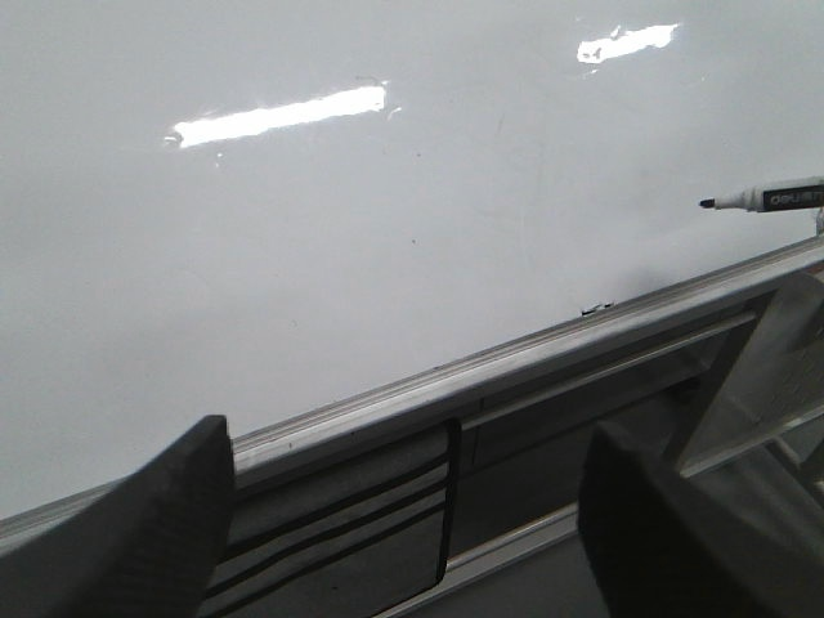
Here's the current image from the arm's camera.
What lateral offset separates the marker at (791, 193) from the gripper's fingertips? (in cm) 18.5cm to the right
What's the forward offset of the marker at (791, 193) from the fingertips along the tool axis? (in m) 0.204m
